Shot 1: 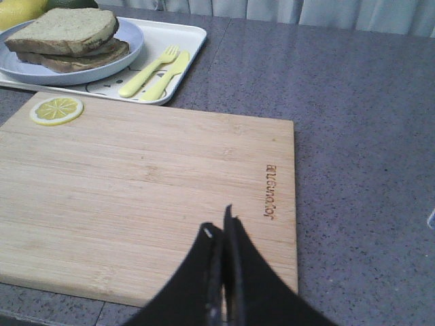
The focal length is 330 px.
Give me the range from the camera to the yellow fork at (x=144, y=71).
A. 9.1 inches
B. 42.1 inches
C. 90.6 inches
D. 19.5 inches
D.

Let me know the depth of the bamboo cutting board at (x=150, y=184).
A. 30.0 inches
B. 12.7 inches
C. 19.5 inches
B.

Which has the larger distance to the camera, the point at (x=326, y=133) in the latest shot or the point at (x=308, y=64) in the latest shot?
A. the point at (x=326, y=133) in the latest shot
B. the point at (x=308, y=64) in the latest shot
B.

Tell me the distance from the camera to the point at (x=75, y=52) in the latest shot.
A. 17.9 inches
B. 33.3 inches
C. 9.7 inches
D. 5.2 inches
A.

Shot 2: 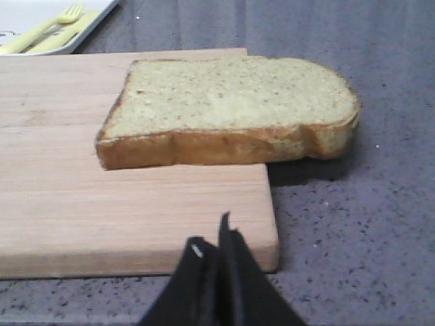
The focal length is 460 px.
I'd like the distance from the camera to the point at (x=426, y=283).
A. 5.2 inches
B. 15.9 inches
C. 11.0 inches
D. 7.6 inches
D.

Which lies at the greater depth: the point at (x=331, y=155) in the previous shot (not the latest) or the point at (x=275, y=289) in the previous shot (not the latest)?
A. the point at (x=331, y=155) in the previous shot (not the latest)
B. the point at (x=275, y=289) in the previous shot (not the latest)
A.

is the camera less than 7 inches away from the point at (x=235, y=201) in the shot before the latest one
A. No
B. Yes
A.

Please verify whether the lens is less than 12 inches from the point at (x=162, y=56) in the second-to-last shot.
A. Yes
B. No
B.

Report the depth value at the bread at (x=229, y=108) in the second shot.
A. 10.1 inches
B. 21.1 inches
A.

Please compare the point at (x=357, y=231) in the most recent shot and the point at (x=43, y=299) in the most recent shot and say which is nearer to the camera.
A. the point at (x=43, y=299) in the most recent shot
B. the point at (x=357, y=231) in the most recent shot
A.

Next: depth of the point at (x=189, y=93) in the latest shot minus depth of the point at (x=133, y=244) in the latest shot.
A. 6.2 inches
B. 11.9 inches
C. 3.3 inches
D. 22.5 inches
C.

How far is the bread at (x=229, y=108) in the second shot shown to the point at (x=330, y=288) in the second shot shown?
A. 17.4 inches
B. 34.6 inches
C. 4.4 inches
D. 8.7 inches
C.

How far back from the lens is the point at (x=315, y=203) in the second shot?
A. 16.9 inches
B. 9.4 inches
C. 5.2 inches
B.

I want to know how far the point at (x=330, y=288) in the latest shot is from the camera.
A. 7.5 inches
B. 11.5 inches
A.

